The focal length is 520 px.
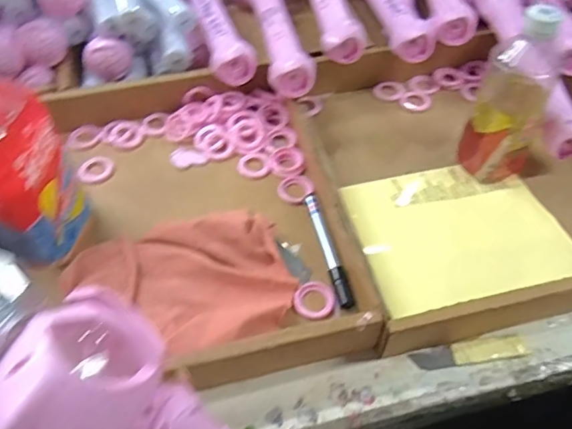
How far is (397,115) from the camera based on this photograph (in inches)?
25.49

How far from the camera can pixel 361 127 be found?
2.087ft

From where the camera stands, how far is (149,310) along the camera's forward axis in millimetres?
456

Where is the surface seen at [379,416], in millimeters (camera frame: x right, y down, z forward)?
(79, 169, 433)

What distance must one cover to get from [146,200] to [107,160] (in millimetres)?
84

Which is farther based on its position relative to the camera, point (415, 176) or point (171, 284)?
point (415, 176)

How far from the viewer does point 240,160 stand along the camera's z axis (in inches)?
23.75

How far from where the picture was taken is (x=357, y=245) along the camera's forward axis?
47.2cm

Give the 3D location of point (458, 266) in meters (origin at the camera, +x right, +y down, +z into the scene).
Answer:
(0.168, 0.051, 0.504)

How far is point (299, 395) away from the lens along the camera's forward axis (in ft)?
1.45

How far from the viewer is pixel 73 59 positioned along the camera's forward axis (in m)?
0.64

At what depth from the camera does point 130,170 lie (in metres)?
0.59

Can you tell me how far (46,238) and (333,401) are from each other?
0.998 feet

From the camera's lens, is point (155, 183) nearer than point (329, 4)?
Yes

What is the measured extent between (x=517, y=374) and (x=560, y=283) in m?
0.09

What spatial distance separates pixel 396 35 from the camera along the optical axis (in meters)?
0.64

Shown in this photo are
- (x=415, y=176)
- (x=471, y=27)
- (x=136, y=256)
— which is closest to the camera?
(x=136, y=256)

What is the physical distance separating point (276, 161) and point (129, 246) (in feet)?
0.63

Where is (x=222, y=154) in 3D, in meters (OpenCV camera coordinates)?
(-0.075, -0.070, 0.608)

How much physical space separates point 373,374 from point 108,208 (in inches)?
12.71

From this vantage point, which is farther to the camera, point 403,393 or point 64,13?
point 64,13

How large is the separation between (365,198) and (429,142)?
0.12m

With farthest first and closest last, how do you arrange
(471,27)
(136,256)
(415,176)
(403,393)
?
(471,27)
(415,176)
(136,256)
(403,393)
